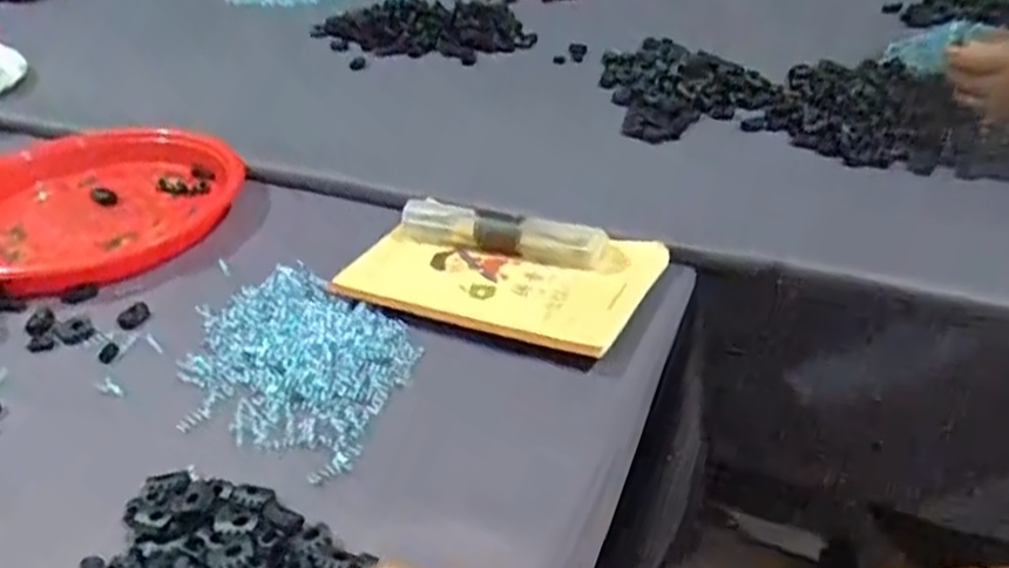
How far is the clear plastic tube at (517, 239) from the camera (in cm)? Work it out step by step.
Edge pixels: (402, 216), (606, 252)
Actual size ≈ 15.4 cm
Apparent size = √((606 − 402)² + (252 − 216)²) = 207 px
Focal length ≈ 860 px
Depth = focal length × actual size ÷ apparent size = 860 × 15.4 ÷ 207 = 64.0 cm
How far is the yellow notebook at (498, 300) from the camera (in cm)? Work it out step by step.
Edge pixels: (330, 281), (642, 300)
Actual size ≈ 22.6 cm
Apparent size = √((642 − 330)² + (300 − 281)²) = 313 px
Depth = focal length × actual size ÷ apparent size = 860 × 22.6 ÷ 313 = 62.1 cm
